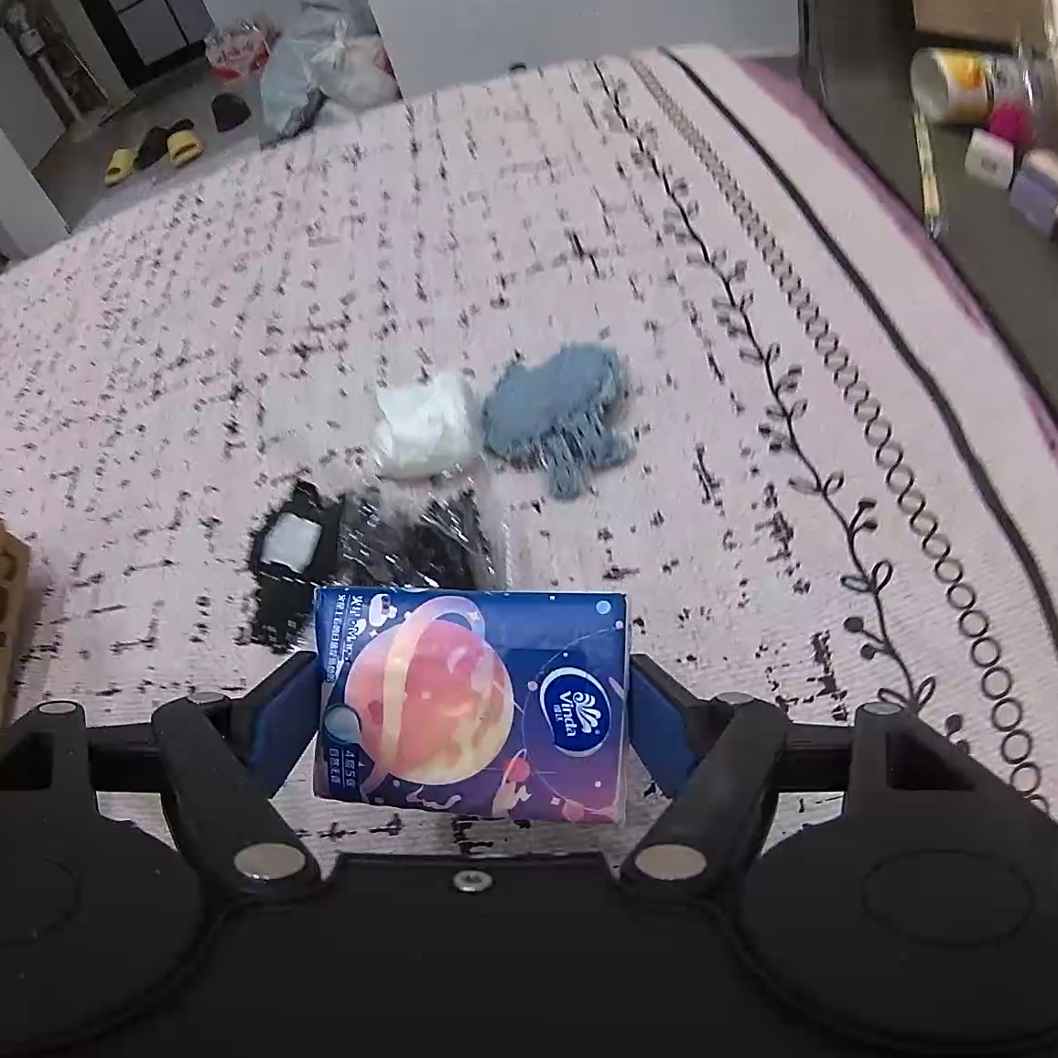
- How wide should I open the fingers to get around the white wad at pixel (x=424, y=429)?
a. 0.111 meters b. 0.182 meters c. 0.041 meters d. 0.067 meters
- c
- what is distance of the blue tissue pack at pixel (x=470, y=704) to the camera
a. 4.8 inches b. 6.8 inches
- a
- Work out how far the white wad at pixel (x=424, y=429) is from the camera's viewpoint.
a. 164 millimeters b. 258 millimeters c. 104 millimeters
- b
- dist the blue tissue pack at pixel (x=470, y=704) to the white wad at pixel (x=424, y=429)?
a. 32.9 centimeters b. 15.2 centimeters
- b
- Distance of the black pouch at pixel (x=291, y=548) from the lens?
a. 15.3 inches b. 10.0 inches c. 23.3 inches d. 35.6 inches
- b
